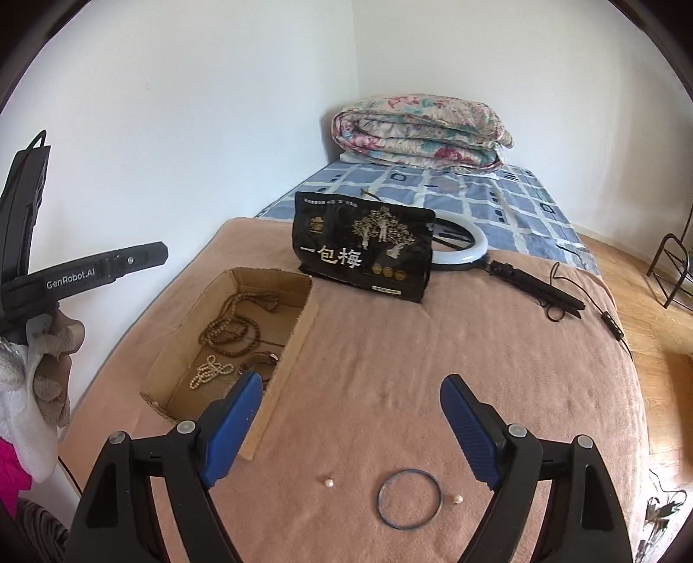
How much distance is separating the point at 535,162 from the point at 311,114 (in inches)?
48.50

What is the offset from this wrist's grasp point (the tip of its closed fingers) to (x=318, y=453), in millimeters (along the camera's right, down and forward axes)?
(-34, 131, 130)

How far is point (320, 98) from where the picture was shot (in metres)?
0.874

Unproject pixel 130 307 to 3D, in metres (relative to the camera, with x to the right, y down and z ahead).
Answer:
(-0.453, 0.013, 0.417)

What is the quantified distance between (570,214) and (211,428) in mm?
1902

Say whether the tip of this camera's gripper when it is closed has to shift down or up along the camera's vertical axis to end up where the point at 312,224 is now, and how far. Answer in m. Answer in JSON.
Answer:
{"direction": "up", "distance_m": 0.163}

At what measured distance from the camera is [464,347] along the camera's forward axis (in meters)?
0.348

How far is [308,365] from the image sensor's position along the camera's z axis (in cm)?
34.6

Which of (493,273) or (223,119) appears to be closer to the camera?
(493,273)

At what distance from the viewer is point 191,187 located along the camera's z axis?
499 millimetres

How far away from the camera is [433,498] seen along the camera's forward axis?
21.1 cm

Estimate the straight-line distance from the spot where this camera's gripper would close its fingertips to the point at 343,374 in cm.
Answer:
21.3

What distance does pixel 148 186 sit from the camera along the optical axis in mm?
391

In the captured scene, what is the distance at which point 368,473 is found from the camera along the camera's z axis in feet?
0.788

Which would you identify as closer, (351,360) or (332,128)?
(351,360)

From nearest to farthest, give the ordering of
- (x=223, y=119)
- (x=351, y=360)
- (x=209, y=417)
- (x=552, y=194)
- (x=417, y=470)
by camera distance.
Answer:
(x=209, y=417)
(x=417, y=470)
(x=351, y=360)
(x=223, y=119)
(x=552, y=194)

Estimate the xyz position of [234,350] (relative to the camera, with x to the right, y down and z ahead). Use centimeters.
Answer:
(-16.8, 7.2, 36.4)

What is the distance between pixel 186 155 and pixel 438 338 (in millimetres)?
630

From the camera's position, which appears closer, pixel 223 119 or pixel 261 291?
pixel 261 291

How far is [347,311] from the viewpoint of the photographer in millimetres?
414

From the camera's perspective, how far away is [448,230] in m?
0.584

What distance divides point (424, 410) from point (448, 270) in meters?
0.276

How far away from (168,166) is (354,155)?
2.655ft

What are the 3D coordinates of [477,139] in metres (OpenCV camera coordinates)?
(0.500, -0.628, 0.807)

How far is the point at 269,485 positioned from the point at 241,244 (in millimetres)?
506

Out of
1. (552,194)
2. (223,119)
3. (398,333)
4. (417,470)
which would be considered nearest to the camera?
(417,470)

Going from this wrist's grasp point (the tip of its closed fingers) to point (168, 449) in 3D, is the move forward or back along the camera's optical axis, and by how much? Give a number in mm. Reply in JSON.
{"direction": "back", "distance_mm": 71}
